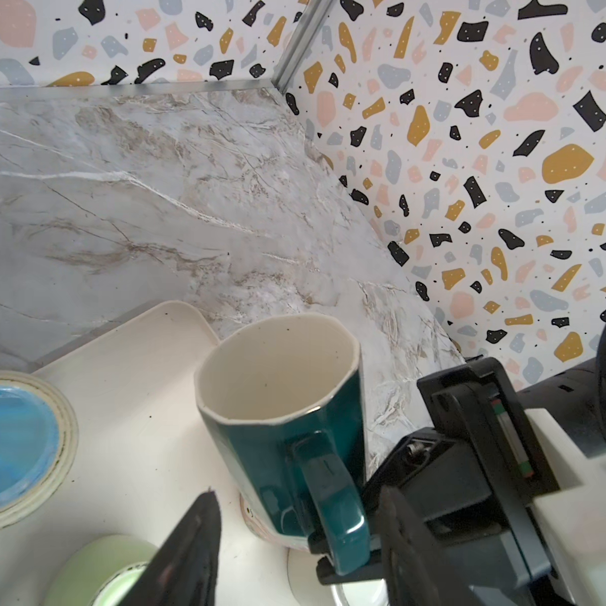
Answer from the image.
After exchanging the two side halves of this picture, would the left half contain the part of the tray near (148, 461)?
a) yes
b) no
Answer: b
Suppose a fan blew on the tray near (148, 461) from the side that faces the centre of the picture. Which way would it get pushed, left or right?
a) right
b) left
Answer: b
